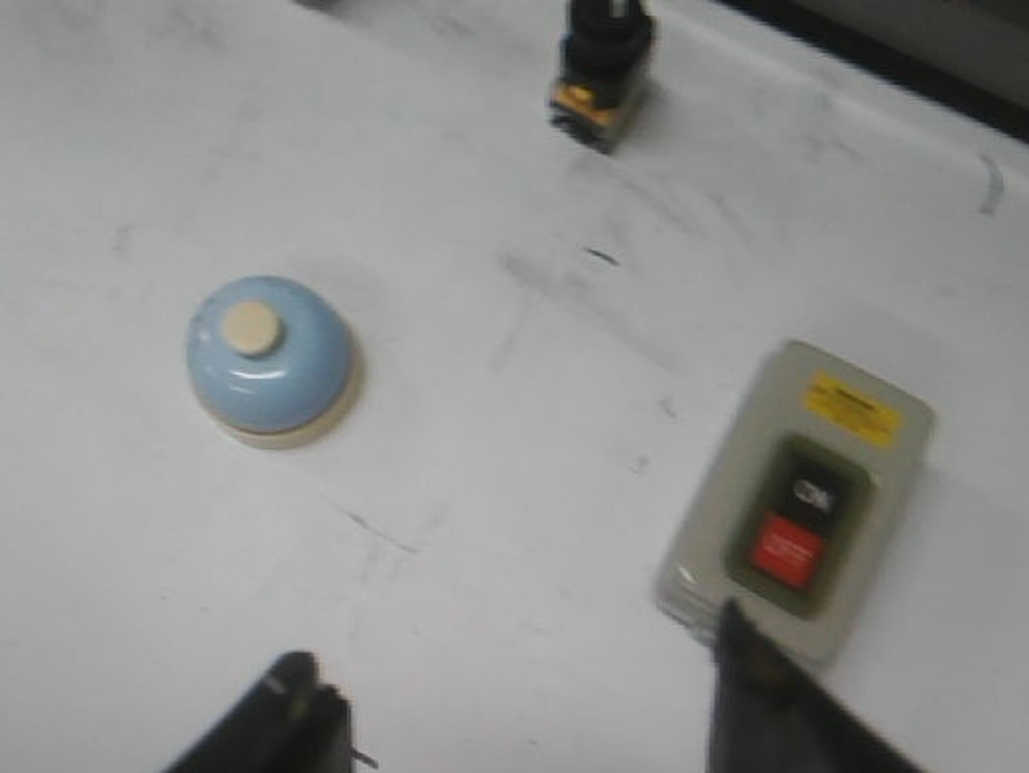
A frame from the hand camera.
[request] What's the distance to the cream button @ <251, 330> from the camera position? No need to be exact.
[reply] 33 cm
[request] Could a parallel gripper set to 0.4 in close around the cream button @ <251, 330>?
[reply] No
